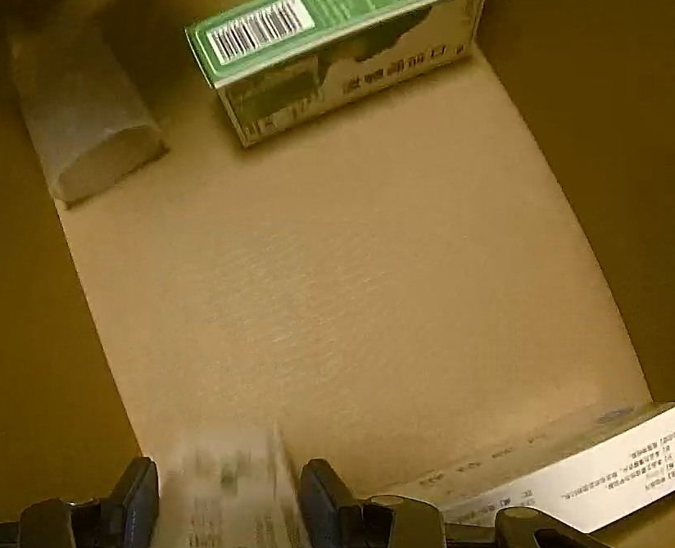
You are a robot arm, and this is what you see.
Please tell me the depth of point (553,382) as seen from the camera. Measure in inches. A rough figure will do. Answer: 9 inches
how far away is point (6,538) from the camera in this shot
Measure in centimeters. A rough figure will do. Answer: 8 centimeters
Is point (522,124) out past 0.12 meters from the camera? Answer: yep
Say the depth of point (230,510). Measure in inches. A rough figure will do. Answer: 5 inches
